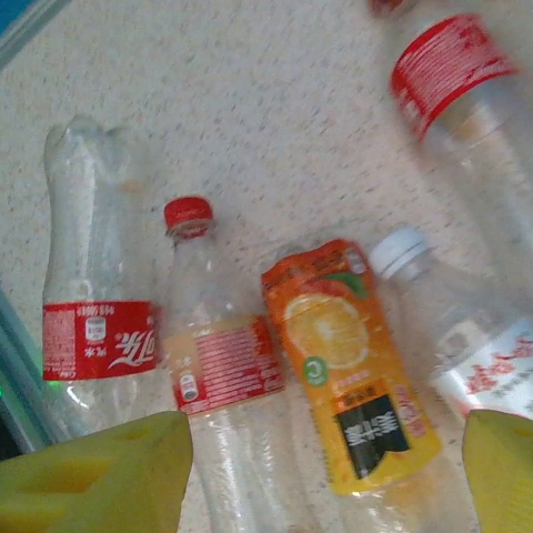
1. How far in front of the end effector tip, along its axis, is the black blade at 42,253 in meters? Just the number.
not in this picture
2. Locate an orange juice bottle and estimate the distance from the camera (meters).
352,368, 0.212 metres
